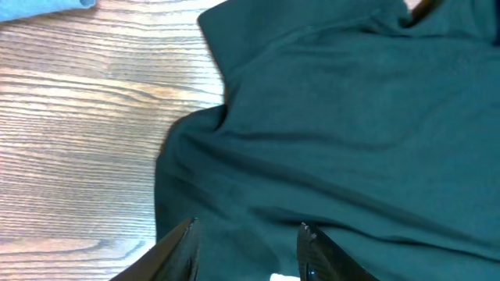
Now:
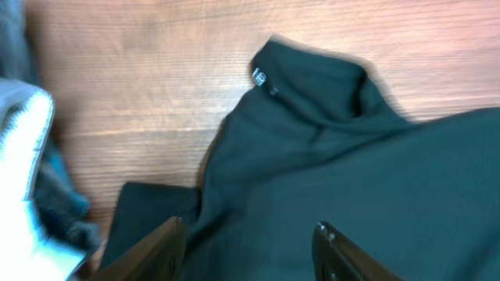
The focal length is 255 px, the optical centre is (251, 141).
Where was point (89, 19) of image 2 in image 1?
out of view
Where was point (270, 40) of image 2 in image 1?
out of view
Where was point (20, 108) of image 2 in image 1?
out of view
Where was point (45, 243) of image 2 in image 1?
out of view
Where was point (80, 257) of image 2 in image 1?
out of view
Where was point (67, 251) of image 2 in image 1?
out of view
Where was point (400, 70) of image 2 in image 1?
out of view
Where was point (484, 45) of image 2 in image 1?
out of view
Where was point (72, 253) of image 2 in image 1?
out of view
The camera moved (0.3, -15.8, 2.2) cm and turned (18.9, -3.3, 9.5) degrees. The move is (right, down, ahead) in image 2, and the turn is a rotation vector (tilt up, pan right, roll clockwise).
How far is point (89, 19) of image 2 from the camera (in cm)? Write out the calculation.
Same point in image 1: out of view, so can't triangulate
Depth ≈ 25.7 cm
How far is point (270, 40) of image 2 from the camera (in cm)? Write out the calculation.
Same point in image 1: out of view, so can't triangulate
Depth ≈ 27.5 cm
